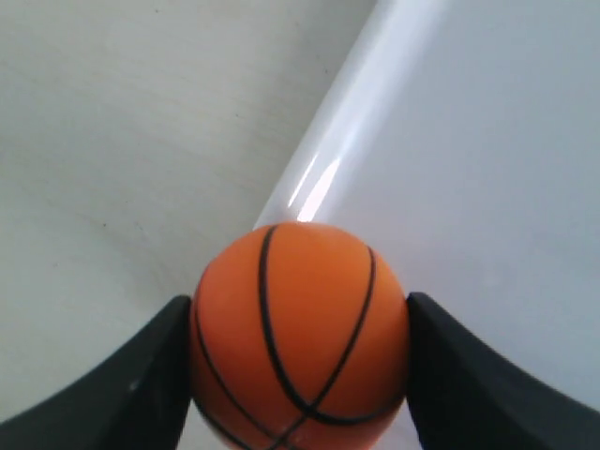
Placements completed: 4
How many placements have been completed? 4 placements
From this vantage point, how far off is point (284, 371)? about 0.088 m
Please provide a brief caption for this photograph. Gripper holding a toy basketball
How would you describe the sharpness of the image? Somewhat soft and slightly blurry
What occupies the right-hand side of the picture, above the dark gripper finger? It is a smooth, pale object with a glossy, rounded edge.
